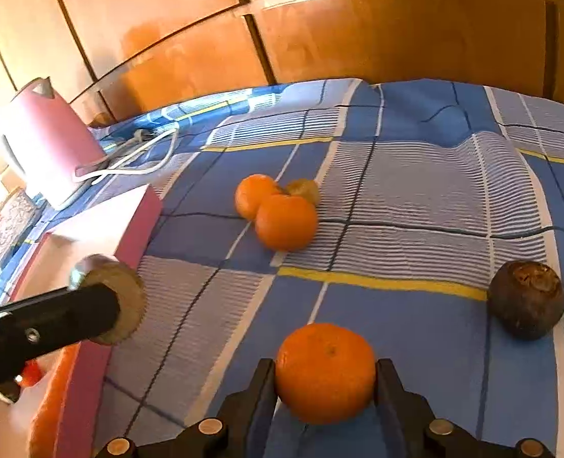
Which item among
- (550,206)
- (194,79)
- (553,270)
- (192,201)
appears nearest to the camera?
(553,270)

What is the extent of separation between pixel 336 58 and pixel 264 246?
30.7cm

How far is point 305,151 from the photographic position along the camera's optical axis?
11.62 inches

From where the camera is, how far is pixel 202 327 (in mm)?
178

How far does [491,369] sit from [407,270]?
2.89 inches

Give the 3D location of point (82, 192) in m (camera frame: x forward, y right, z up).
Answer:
(0.479, -0.356, 0.080)

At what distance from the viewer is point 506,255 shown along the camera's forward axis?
0.486ft

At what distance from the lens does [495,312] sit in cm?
12.4

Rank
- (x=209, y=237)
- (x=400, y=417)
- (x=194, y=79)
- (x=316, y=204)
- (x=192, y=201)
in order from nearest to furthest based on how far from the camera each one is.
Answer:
(x=400, y=417), (x=316, y=204), (x=209, y=237), (x=192, y=201), (x=194, y=79)

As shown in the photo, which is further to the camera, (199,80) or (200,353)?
(199,80)

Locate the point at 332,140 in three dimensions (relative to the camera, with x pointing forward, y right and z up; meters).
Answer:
(0.293, 0.046, 0.087)

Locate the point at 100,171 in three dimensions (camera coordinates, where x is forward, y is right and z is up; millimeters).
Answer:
(373, -246, 87)

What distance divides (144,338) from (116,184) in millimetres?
313

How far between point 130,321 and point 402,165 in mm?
218

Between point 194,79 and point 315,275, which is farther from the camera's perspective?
point 194,79

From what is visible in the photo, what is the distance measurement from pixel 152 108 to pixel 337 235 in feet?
1.652

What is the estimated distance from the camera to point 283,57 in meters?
0.407

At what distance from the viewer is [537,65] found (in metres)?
0.259

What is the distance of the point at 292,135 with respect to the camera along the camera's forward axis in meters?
0.323

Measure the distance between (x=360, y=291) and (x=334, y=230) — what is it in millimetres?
54

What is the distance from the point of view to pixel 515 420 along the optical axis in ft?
0.282

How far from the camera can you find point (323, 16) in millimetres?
343

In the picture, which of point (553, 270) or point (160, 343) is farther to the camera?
point (160, 343)
